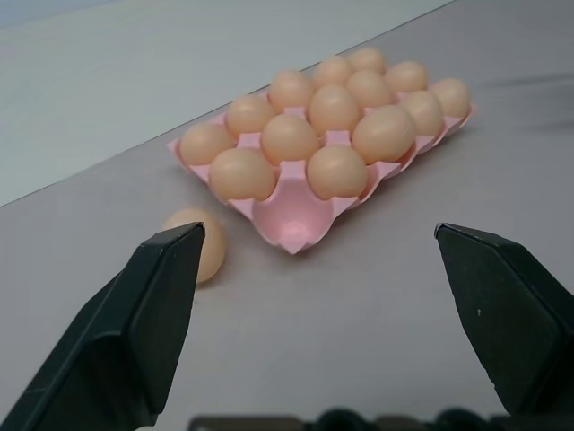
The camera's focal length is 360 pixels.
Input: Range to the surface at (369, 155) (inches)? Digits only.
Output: 9.5
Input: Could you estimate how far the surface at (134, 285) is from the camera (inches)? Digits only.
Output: 2.6
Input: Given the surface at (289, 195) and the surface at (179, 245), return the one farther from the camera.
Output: surface at (289, 195)
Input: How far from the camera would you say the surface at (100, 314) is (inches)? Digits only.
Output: 2.4
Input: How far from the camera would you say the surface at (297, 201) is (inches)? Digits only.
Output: 8.8
